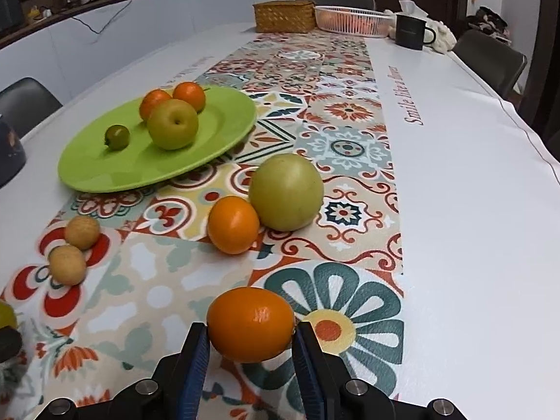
Q: If the black mug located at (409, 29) and the tangerine located at (188, 91) traded places, would the black mug then be on the right or left of the tangerine located at (188, 91) in the photo?
A) right B) left
A: B) left
Q: Compared with the right side of the image, does the left side show more or less of the black mug?
A) more B) less
A: B) less
Q: Where would you grab the lime green plate located at (88, 166), its right or left side, to pull it in toward the middle of the image?
A) left B) right
A: B) right
Q: Moving the lime green plate located at (88, 166) the greatest distance sideways to touch a side border, which border, right or left, would it touch?
A) left B) right
A: B) right
Q: If the camera moved only as far as the black mug is away, would it still fall short of the tangerine located at (188, 91)?
A) no B) yes
A: A) no
Q: In pixel coordinates where y counts downward from the top row, which of the orange located at (250, 322) or the tangerine located at (188, 91) has the larger y value?
A) the orange B) the tangerine
A: A) the orange
